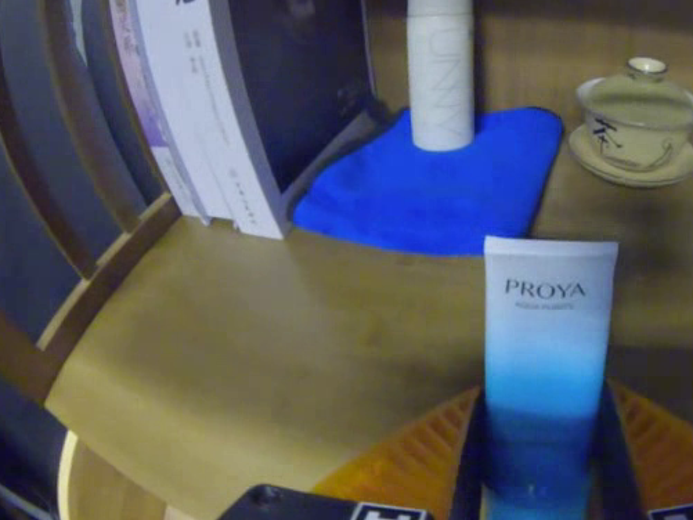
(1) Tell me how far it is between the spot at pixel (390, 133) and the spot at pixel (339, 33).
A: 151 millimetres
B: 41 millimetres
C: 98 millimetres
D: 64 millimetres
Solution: C
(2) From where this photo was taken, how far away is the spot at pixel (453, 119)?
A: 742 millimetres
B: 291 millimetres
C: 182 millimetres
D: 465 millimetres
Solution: B
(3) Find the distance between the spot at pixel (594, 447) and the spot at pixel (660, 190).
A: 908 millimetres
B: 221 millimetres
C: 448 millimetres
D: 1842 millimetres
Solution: B
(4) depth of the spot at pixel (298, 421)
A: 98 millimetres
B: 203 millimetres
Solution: B
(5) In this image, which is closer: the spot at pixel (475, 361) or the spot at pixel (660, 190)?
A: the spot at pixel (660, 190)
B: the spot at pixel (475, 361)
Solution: B
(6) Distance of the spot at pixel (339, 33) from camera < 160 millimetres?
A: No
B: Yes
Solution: A
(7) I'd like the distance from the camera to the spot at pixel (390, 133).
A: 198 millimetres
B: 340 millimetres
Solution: B
